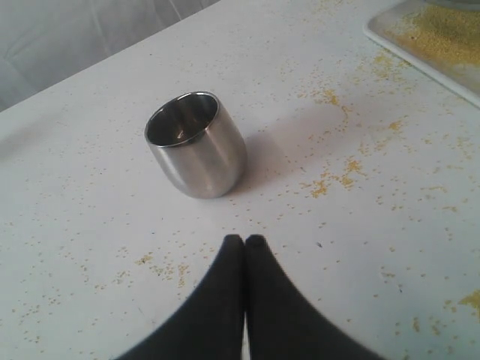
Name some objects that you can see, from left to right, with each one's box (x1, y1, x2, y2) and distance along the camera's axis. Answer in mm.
stainless steel cup: [145, 92, 247, 199]; 276 mm
white tray: [364, 0, 480, 107]; 320 mm

